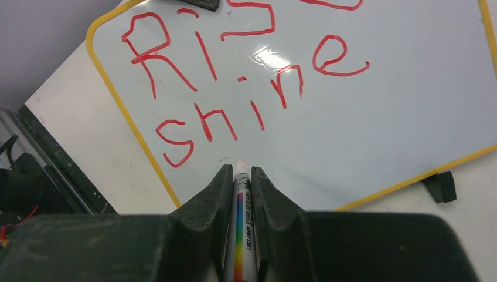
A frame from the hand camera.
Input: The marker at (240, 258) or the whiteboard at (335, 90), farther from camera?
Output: whiteboard
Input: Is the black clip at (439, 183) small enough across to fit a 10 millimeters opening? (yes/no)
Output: no
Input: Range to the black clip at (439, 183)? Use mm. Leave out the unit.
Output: 252
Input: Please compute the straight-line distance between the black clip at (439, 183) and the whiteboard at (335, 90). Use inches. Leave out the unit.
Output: 5.6
